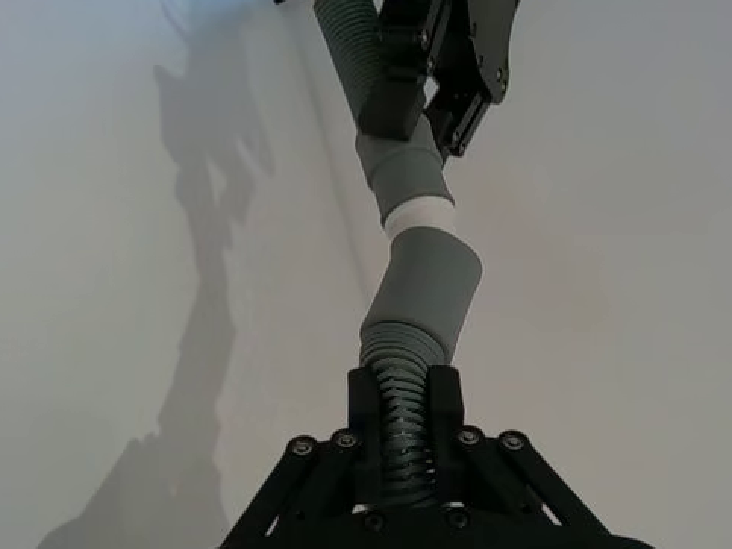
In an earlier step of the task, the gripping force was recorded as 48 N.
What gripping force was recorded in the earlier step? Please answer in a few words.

48 N

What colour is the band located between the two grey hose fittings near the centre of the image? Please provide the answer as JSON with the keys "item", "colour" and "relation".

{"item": "band", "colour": "white", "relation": "between the two grey hose fittings"}

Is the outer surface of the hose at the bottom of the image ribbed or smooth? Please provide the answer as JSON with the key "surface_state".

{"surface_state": "ribbed"}

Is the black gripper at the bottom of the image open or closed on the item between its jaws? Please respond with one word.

Closed

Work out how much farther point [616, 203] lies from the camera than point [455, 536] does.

42.9 cm

